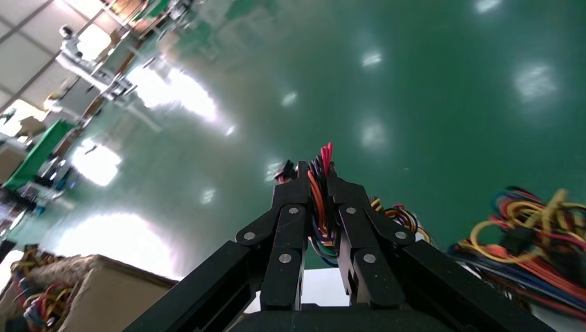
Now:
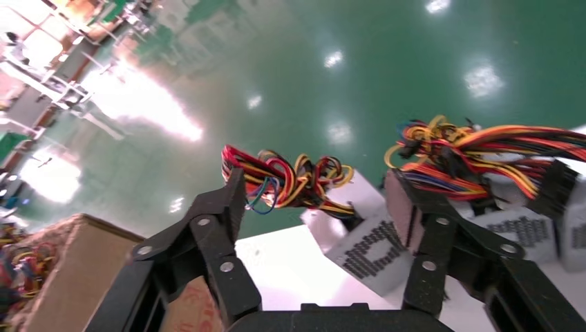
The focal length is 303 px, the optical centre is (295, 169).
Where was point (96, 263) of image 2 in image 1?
[109, 315]
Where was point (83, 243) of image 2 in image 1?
[96, 292]
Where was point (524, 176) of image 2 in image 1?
out of view
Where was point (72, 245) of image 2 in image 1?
[83, 295]
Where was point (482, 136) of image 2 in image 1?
out of view
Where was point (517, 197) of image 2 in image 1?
out of view
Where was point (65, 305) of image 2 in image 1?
out of view
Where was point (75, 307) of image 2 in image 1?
out of view
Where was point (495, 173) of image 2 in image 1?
out of view
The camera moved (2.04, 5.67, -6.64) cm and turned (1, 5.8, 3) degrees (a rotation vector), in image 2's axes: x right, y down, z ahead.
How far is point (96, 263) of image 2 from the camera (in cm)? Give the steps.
Match in image 1: (109, 315)
Lens distortion: small
With the camera's turn undone = (109, 315) rotated by (-1, -5.8, -3) degrees = (71, 343)
Disparity in y = 343 - 263 = 80 px
Pixels from centre = 343 - 169 = 174 px
Depth = (focal length * move down - pixels from centre * move ahead) / disparity = (303 * 5.67 - 174 * (-6.64)) / 80 = (1718.01 - (-1155.36)) / 80 = 2873.37 / 80 = 35.9 cm
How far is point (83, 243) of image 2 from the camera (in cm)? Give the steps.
Match in image 1: (96, 292)
Lens distortion: small
With the camera's turn undone = (96, 292) rotated by (-1, -5.8, -3) degrees = (55, 320)
Disparity in y = 320 - 243 = 77 px
Pixels from centre = 320 - 169 = 151 px
Depth = (focal length * move down - pixels from centre * move ahead) / disparity = (303 * 5.67 - 151 * (-6.64)) / 77 = (1718.01 - (-1002.64)) / 77 = 2720.65 / 77 = 35.3 cm
